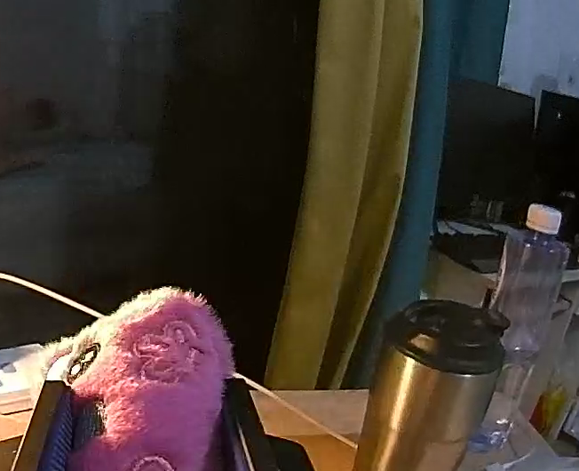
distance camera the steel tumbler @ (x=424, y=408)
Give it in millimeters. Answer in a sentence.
The depth of the steel tumbler @ (x=424, y=408) is 337 mm.
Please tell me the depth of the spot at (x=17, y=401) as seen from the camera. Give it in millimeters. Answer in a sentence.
The distance from the camera to the spot at (x=17, y=401) is 421 mm.
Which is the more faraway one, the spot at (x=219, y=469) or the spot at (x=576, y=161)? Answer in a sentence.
As for the spot at (x=219, y=469) and the spot at (x=576, y=161), the farther away is the spot at (x=576, y=161).
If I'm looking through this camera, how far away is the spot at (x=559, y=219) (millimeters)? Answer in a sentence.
The camera is separated from the spot at (x=559, y=219) by 452 mm.
